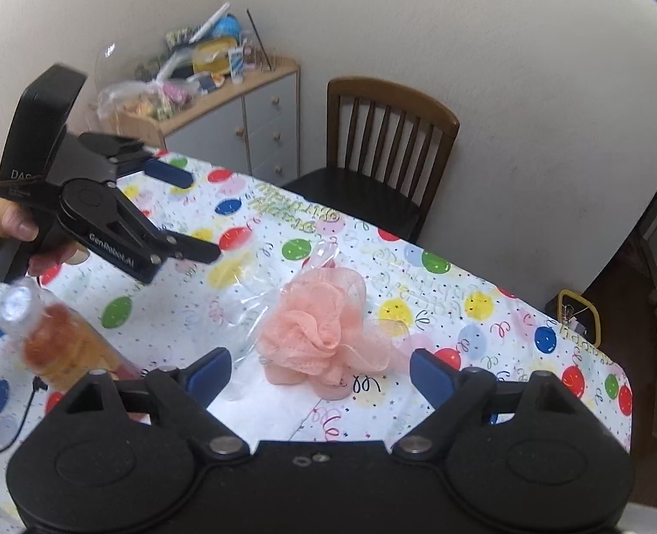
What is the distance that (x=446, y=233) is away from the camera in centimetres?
112.6

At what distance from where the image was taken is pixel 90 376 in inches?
3.09

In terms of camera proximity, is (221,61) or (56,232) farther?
(221,61)

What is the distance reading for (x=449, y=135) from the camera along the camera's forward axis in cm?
76.6

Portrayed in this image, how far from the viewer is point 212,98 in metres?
0.704

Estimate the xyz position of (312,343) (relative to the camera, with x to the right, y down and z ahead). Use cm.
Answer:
(-1.1, 5.7, 23.3)

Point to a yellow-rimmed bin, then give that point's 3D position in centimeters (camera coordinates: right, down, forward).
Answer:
(580, 315), at (95.6, 17.3, 92.6)

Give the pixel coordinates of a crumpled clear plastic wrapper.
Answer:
[252,302]

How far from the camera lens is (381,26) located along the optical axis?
725 mm

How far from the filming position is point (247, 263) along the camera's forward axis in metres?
0.388

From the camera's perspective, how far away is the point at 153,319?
32.9 cm

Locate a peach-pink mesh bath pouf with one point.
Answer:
(324, 328)

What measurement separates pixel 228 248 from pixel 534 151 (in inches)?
34.69

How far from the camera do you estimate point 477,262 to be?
3.743ft

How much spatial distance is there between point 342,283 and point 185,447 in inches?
8.74

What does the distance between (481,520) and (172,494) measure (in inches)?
2.12

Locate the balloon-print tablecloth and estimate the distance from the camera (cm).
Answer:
(479,328), 34.4 cm

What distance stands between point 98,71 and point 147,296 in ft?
2.169

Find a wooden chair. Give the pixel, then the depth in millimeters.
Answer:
[389, 155], 998 millimeters

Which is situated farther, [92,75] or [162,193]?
[92,75]

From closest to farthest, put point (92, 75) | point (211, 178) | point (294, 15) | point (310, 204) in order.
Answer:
1. point (310, 204)
2. point (211, 178)
3. point (92, 75)
4. point (294, 15)

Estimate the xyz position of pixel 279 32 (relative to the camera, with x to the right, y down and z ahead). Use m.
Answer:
(-0.160, -0.786, 0.858)

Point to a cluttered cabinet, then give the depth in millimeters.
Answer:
[252, 126], 849 millimeters
